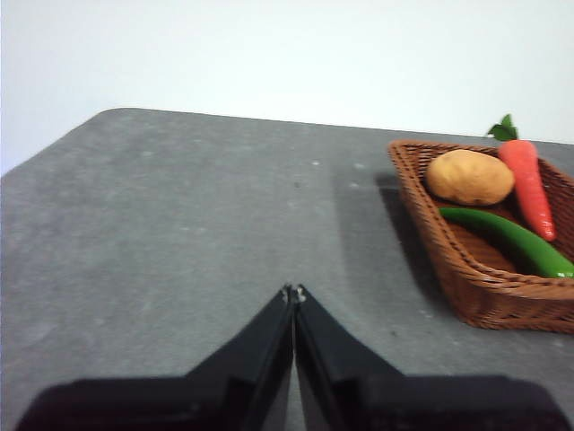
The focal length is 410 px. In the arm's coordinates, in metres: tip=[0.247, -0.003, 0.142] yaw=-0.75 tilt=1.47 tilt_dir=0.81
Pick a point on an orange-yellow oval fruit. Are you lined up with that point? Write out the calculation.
Orange-yellow oval fruit: at (468, 176)
Spot straight below the gripper: below the image
Error right in the image: about 0.201 m
Error up in the image: about 0.327 m
Image right, in the arm's axes = (cos(yaw), sin(yaw)) = (cos(-0.75), sin(-0.75)) = (0.732, -0.682)
Image up, in the arm's axes = (-sin(yaw), cos(yaw)) = (0.682, 0.732)
Move = error right * image right + error up * image up = 0.201 * (0.732, -0.682) + 0.327 * (0.682, 0.732) = (0.370, 0.102) m
New position = tip + move = (0.247, -0.003) + (0.370, 0.102) = (0.617, 0.099) m
Length of the move = sqrt(0.370^2 + 0.102^2) = 0.384 m
Lined up (within 0.02 m)? 0.384 >= 0.02, so no
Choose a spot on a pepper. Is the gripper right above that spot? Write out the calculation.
Pepper: at (511, 237)
Spot straight below the gripper: below the image
Error right in the image: about 0.209 m
Error up in the image: about 0.230 m
Image right, in the arm's axes = (cos(yaw), sin(yaw)) = (cos(-0.75), sin(-0.75)) = (0.732, -0.682)
Image up, in the arm's axes = (-sin(yaw), cos(yaw)) = (0.682, 0.732)
Move = error right * image right + error up * image up = 0.209 * (0.732, -0.682) + 0.230 * (0.682, 0.732) = (0.310, 0.026) m
New position = tip + move = (0.247, -0.003) + (0.310, 0.026) = (0.557, 0.023) m
Length of the move = sqrt(0.310^2 + 0.026^2) = 0.311 m
Lined up (within 0.02 m)? 0.311 >= 0.02, so no
